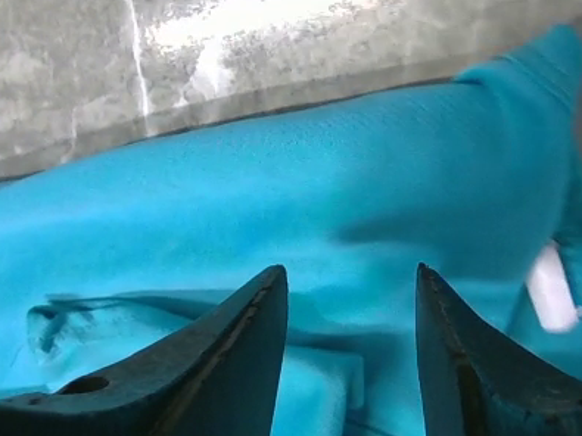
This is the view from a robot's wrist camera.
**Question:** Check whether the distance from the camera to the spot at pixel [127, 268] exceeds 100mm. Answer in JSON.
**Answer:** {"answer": true}

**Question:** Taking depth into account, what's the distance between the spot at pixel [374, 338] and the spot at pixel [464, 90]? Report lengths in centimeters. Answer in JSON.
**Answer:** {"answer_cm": 8.3}

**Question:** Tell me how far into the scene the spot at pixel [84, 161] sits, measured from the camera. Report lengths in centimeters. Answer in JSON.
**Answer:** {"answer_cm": 20.4}

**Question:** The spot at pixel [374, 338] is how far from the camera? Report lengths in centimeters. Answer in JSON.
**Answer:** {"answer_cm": 18.1}

